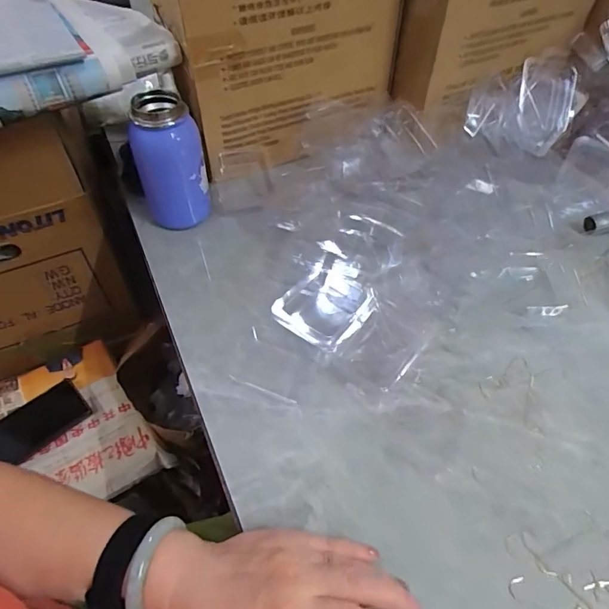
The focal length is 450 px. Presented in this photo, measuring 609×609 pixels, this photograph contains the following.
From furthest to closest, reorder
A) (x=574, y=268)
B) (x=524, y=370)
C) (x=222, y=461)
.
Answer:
(x=574, y=268) > (x=524, y=370) > (x=222, y=461)

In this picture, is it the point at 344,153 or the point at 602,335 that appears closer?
the point at 602,335

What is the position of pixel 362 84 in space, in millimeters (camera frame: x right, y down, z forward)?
(80, -302, 611)

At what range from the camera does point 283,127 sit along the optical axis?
60.0 cm

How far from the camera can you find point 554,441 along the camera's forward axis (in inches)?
15.30

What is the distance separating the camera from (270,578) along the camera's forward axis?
0.930ft

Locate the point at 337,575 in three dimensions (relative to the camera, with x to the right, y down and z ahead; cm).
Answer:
(2.1, 17.3, 28.5)

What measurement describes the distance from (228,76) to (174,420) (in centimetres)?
51.9

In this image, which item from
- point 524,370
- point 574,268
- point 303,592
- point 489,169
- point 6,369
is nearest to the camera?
point 303,592

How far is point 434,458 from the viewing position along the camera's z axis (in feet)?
1.226

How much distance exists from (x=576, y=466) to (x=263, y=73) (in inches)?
20.59

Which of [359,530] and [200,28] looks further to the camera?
[200,28]

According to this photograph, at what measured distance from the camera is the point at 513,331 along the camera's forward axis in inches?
18.41

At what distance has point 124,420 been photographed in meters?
0.676

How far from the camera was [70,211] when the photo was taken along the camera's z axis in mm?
617

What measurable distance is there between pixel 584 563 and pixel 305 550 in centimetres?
20.8

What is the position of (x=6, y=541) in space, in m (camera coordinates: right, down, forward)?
(-0.206, 0.164, 0.308)

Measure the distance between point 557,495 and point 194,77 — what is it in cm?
54.5

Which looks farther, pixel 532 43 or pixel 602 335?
pixel 532 43

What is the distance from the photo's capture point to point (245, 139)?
1.913ft

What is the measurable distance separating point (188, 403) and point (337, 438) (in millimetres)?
431

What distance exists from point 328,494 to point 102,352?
21.62 inches

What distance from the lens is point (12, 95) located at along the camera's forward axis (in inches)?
16.65
